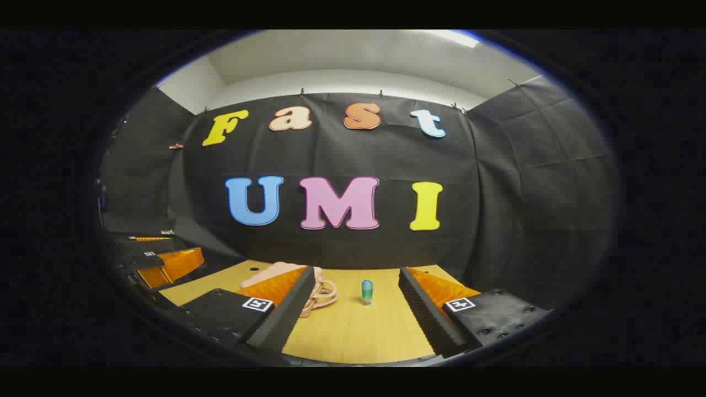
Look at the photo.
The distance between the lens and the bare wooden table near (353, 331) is 35.3 centimeters.
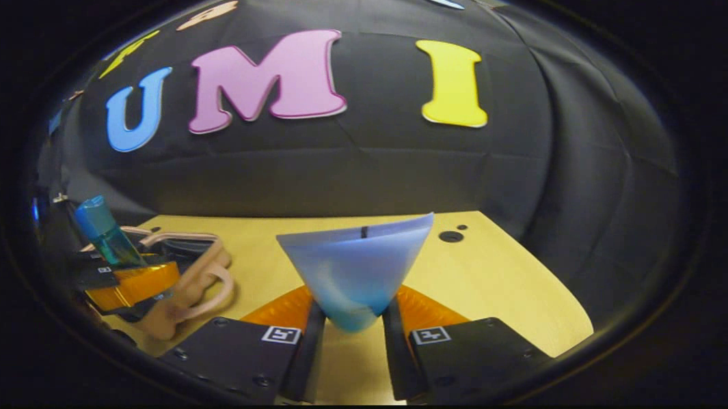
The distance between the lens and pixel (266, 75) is 30.9 centimeters.
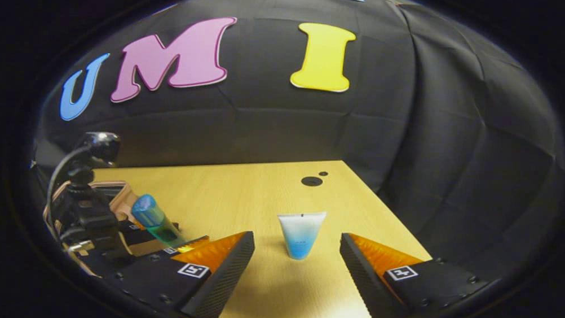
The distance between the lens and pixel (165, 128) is 41.9 centimeters.
